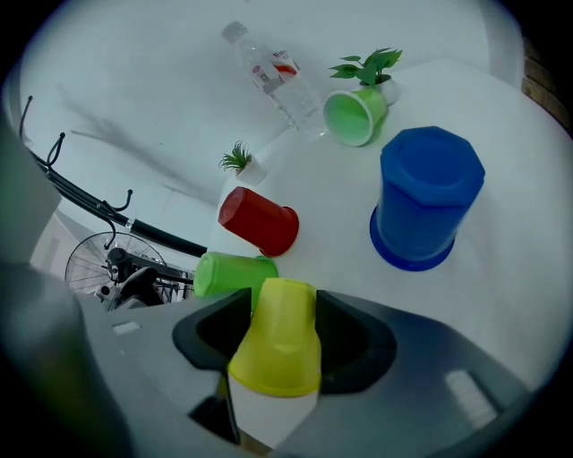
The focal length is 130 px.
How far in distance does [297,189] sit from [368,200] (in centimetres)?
10.1

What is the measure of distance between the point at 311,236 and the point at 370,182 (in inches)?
3.47

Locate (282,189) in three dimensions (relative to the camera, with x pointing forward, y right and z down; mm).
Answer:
(219, -3, -58)

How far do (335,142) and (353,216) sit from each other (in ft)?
0.43

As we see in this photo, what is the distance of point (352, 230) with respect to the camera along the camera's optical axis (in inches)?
4.83

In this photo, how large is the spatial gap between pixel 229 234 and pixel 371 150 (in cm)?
28.5

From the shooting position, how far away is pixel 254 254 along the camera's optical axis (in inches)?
7.77

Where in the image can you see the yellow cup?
[276, 344]

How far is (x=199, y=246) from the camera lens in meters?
0.46

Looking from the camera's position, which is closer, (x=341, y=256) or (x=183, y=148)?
(x=341, y=256)

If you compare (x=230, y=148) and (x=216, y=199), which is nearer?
(x=230, y=148)

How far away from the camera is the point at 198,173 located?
16.41 inches

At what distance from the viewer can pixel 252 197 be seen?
128 mm

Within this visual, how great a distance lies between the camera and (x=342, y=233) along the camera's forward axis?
12.8 centimetres

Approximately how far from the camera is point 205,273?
0.11 metres

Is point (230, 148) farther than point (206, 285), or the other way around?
point (230, 148)

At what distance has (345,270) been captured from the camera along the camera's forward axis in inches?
4.43

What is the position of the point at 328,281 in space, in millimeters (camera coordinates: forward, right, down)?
(118, 41, 54)
